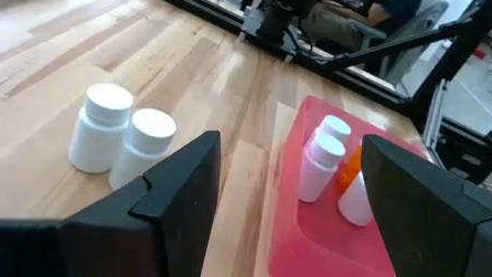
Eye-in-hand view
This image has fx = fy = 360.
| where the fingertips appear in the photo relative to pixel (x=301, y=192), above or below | above |
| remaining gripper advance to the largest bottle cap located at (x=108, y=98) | 170 millimeters |
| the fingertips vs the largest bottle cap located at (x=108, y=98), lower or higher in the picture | lower |
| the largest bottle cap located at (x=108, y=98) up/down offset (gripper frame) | down: 49 millimeters |
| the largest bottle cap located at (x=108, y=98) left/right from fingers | left: 136 millimeters |
